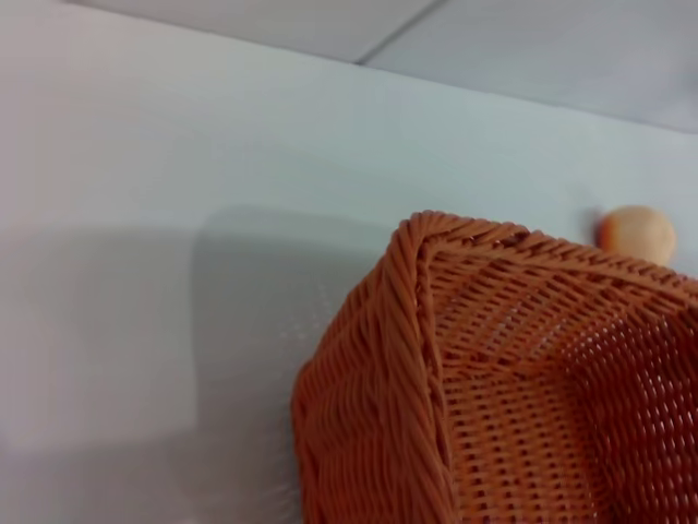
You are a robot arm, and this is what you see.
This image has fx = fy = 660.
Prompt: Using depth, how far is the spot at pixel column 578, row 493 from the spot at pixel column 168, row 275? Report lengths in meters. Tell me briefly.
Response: They're about 0.243m apart.

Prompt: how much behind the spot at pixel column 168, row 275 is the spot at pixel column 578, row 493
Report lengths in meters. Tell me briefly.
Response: The spot at pixel column 578, row 493 is 0.088m farther back.

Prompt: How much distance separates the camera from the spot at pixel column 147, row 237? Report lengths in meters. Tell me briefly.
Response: The camera is 0.265m from the spot at pixel column 147, row 237.

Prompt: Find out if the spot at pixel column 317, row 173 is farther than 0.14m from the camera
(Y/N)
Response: Y

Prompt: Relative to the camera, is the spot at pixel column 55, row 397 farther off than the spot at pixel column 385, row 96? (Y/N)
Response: N

